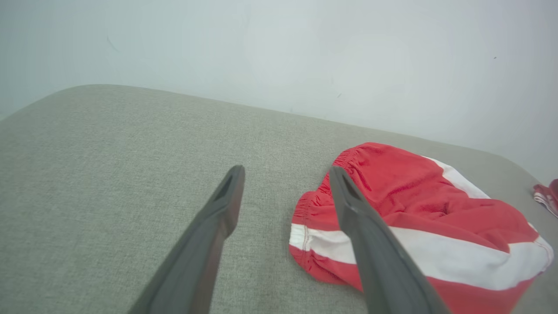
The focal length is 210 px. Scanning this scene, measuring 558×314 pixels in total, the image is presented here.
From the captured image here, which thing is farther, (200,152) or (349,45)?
(349,45)

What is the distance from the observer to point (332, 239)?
17.1cm

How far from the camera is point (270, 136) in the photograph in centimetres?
33.1

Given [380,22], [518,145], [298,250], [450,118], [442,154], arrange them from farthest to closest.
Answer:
[518,145], [450,118], [380,22], [442,154], [298,250]

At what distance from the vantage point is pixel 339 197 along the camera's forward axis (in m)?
0.09

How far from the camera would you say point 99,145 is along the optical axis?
25.2cm

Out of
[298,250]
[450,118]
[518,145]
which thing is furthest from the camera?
[518,145]

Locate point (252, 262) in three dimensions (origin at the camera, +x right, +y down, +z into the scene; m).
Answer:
(-0.023, 0.096, 0.178)

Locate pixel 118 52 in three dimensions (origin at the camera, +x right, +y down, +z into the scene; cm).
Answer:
(-39.3, -23.3, 50.6)

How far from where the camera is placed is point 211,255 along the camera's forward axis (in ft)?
0.21

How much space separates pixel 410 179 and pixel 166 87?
58.6 centimetres

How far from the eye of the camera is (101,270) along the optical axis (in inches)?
6.06

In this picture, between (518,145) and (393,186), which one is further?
(518,145)

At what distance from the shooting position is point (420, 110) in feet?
2.09

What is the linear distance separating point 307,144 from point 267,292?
21.4 cm

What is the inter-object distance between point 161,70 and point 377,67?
558mm

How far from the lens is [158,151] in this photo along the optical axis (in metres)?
0.26

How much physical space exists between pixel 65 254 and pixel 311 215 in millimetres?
195

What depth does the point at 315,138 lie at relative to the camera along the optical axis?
35.8 cm

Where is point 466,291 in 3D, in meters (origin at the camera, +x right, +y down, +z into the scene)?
(0.147, 0.113, 0.159)

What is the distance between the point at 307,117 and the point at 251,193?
0.792 ft

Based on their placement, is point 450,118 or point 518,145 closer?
point 450,118

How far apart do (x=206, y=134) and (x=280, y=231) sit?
178mm
